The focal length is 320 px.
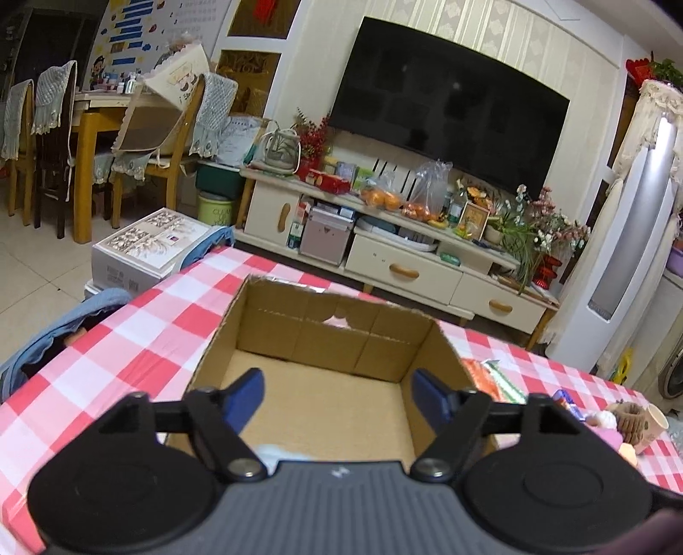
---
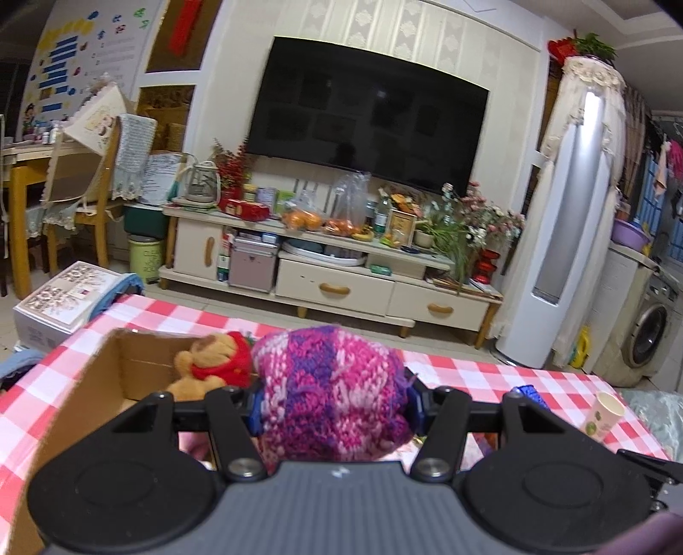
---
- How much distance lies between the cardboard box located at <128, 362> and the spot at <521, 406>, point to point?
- 35 centimeters.
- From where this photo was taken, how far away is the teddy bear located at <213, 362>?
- 25 centimeters.
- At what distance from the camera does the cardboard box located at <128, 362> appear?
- 28 centimeters.
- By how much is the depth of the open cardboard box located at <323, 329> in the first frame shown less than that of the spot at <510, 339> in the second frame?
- 116 centimeters.
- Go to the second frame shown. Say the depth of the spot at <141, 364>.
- 28 centimeters.
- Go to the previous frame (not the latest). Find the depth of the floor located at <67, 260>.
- 104 centimeters.
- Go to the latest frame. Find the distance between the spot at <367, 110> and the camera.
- 136 centimeters.
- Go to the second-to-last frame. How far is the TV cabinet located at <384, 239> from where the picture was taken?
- 139 centimeters.
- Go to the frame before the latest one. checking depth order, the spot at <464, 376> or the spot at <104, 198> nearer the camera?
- The spot at <464, 376>.
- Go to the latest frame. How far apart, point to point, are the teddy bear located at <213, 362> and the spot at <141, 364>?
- 11 centimeters.
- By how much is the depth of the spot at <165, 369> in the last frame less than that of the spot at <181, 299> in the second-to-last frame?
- 10 centimeters.
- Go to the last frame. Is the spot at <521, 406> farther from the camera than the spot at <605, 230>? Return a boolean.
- False
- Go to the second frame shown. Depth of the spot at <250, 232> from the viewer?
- 137 centimeters.
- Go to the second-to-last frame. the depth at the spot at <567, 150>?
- 127 centimeters.
